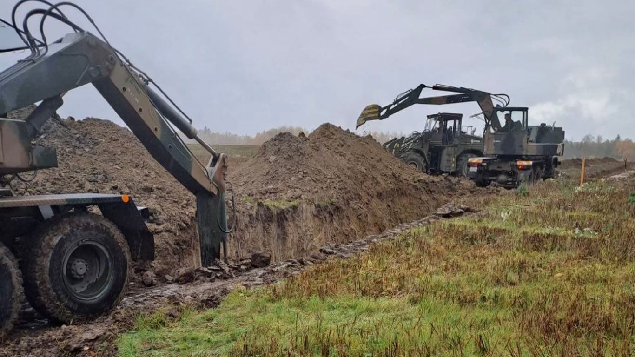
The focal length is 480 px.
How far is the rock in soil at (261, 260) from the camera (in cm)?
759.0
